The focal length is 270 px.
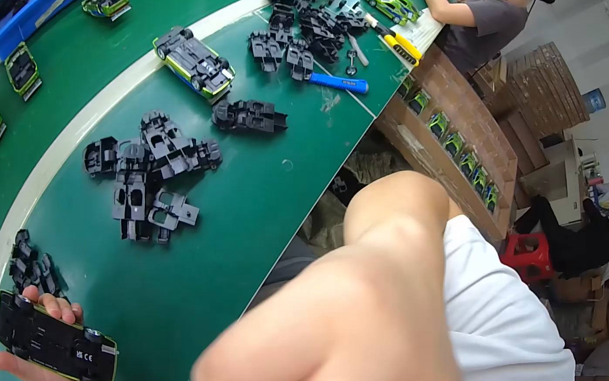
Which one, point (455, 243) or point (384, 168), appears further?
point (384, 168)

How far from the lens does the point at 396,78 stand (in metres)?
0.496

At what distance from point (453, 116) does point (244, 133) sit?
2.415 ft

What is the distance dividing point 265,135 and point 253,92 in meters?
0.076

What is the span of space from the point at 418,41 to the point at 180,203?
2.175 feet

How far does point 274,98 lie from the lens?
37.7 cm

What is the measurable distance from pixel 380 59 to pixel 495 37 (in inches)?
24.45

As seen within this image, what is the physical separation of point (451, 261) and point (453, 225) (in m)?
0.038

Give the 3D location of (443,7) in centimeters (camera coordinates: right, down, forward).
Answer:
(42.4, -60.7, 63.5)

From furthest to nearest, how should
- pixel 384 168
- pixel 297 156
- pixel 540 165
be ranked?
pixel 540 165 → pixel 384 168 → pixel 297 156

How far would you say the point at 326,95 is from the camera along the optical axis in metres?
0.415

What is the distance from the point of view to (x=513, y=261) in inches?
59.77

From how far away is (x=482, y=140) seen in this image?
80.2 cm

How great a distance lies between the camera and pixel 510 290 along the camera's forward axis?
0.524ft

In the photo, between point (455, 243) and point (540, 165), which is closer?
point (455, 243)

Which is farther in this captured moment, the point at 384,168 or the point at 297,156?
the point at 384,168

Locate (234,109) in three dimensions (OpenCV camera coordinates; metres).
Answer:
(-0.091, -0.102, 0.324)

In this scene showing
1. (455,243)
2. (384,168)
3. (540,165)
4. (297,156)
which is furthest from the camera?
(540,165)

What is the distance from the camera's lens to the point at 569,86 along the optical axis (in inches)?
44.85

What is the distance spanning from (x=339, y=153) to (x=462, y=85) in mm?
804

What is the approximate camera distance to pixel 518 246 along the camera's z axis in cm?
173.0

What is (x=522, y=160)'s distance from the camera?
6.083 ft

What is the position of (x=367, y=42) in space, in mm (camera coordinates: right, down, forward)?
(124, -315, 495)
